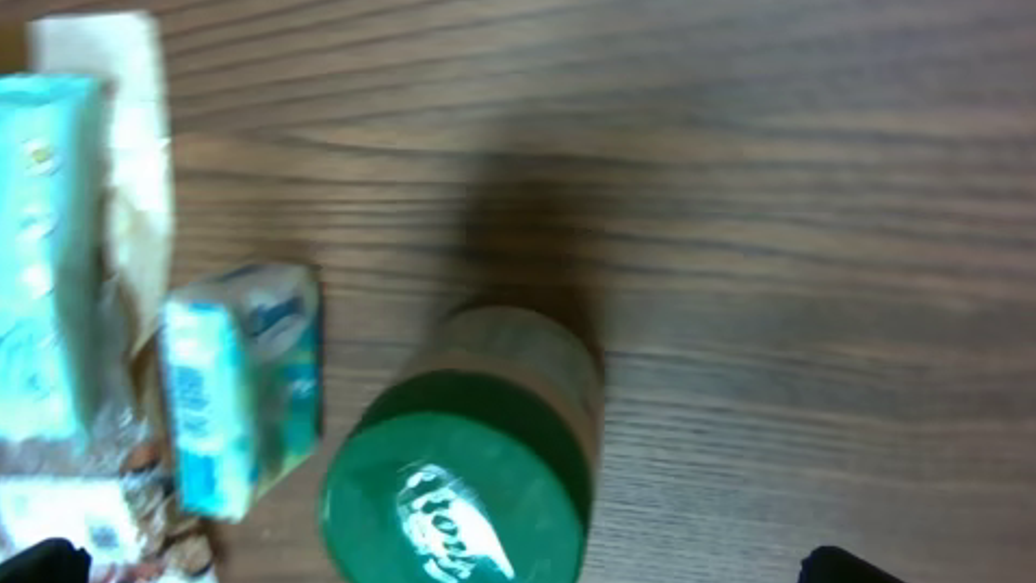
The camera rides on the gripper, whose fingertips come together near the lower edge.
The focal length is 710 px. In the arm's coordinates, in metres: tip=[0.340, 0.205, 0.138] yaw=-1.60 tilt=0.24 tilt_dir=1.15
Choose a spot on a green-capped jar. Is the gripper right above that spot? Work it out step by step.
Green-capped jar: pixel (462, 469)
Spot straight below the gripper: (560, 287)
Offset right in the image ~ -0.013 m
Offset up in the image ~ -0.019 m
Image right, in the arm's axes = (cos(yaw), sin(yaw)) = (cos(-1.60), sin(-1.60)) = (-0.029, -1.000)
Image up, in the arm's axes = (-sin(yaw), cos(yaw)) = (1.000, -0.029)
Move = offset right * image right + offset up * image up = -0.013 * (-0.029, -1.000) + (-0.019) * (1.000, -0.029) = (-0.019, 0.014) m
New position = tip + move = (0.340, 0.205) + (-0.019, 0.014) = (0.321, 0.219) m
Length of the move = sqrt((-0.019)**2 + 0.014**2) = 0.024 m
Lined up (within 0.02 m)? 0.024 >= 0.02, so no
